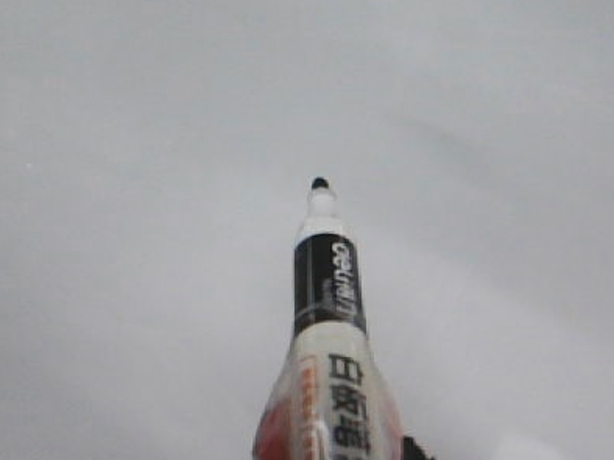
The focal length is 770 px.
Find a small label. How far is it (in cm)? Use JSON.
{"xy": [326, 264], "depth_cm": 15.2}
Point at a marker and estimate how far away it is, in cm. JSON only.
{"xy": [329, 428], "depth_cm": 12.0}
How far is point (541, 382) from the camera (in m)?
0.28
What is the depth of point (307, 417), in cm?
12.3
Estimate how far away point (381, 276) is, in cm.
30.2
